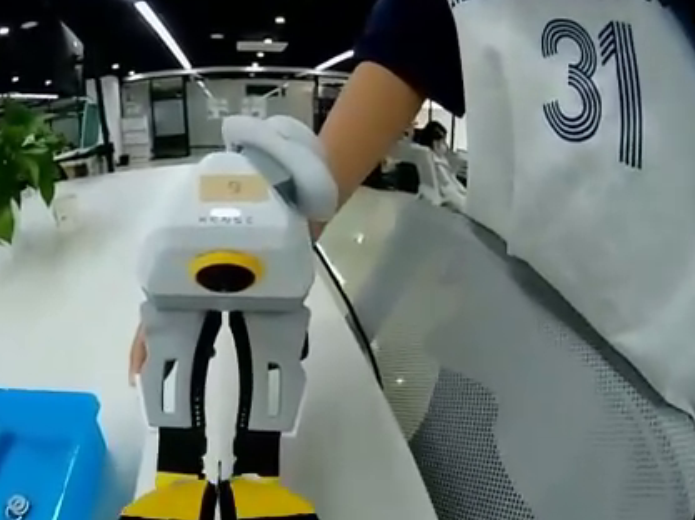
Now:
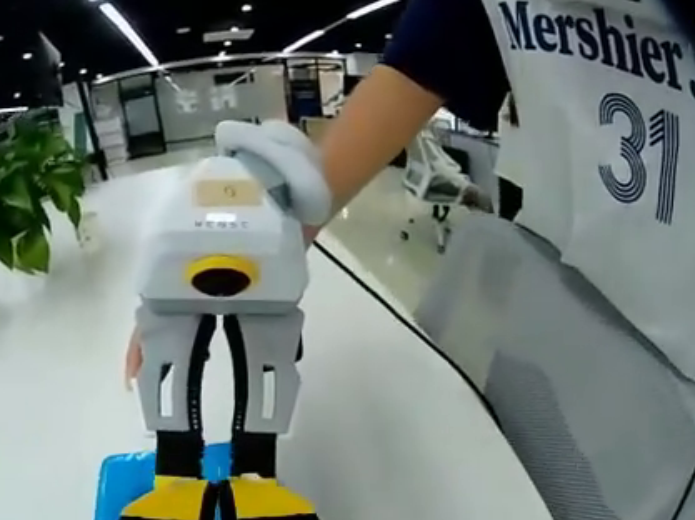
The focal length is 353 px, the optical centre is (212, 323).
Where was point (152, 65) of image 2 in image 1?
[185, 68]
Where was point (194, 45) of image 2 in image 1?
[227, 53]
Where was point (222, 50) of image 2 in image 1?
[255, 61]
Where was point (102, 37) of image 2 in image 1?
[135, 34]
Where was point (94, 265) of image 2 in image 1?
[64, 242]
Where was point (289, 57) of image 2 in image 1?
[321, 75]
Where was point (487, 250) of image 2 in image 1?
[433, 245]
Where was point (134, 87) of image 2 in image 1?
[165, 88]
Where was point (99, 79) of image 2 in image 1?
[131, 76]
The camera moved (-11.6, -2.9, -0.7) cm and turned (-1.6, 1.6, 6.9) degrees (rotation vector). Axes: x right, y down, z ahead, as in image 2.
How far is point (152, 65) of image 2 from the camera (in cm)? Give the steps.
In image 1: (185, 68)
Lens distortion: too large to triangulate
Depth by eye ~ 478.1 cm
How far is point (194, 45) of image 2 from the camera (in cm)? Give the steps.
In image 1: (227, 53)
Lens distortion: too large to triangulate
Depth by eye ~ 452.7 cm
